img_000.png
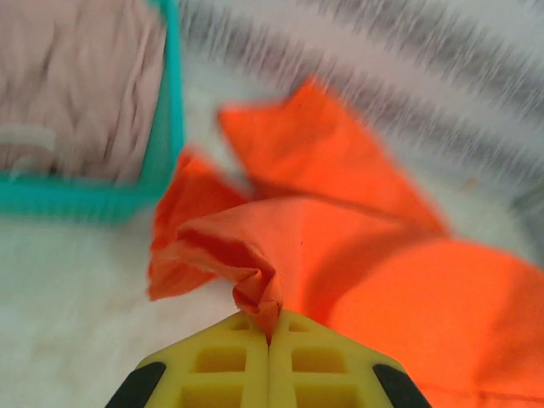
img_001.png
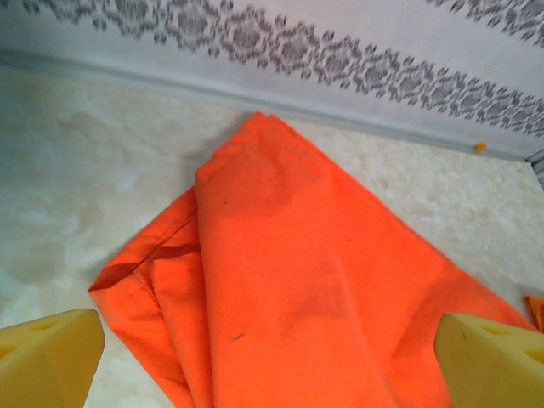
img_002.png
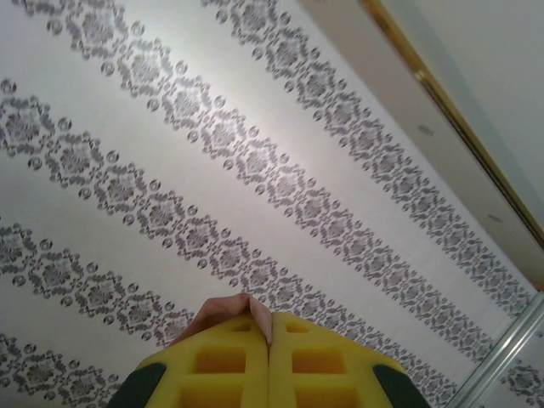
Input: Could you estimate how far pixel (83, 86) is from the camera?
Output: About 37 centimeters.
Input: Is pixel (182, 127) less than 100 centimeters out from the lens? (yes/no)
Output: Yes.
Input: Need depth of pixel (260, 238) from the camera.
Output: About 50 centimeters.
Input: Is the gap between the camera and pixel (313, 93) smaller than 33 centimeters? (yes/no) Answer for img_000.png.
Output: No.
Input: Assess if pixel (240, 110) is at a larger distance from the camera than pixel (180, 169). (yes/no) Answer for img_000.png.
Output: Yes.
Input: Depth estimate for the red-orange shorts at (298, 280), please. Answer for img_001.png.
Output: About 31 centimeters.
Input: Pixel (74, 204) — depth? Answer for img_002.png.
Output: About 40 centimeters.
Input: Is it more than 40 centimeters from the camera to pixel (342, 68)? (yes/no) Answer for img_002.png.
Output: Yes.
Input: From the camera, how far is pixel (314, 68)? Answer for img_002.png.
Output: About 46 centimeters.
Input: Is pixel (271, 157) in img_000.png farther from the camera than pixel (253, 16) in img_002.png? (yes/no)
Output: Yes.
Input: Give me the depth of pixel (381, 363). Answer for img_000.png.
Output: About 6 centimeters.
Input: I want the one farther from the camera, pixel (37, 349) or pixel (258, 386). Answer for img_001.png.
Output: Pixel (258, 386).
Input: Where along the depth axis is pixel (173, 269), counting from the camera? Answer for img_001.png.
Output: About 28 centimeters.
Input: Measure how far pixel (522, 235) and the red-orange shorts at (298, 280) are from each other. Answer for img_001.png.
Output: About 43 centimeters.
